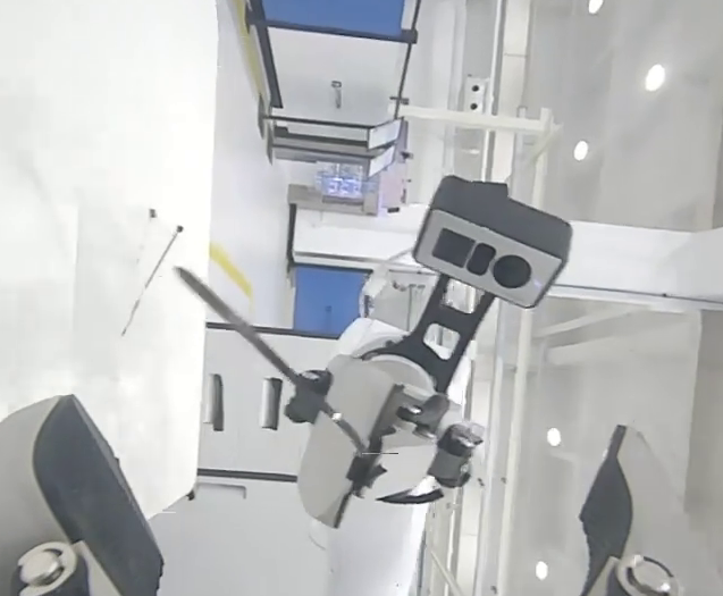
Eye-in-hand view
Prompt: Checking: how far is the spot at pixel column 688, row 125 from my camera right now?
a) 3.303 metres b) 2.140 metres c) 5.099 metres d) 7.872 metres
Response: a) 3.303 metres

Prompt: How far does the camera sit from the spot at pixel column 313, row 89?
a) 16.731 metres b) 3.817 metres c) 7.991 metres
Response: b) 3.817 metres

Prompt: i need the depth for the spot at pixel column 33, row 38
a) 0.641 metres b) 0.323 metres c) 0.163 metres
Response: b) 0.323 metres

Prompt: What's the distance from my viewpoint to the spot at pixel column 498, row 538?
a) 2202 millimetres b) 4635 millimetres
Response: b) 4635 millimetres

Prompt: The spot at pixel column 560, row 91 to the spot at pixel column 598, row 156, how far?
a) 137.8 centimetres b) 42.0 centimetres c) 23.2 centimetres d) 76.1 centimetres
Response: d) 76.1 centimetres

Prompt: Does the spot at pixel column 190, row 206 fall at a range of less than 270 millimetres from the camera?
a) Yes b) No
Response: b) No

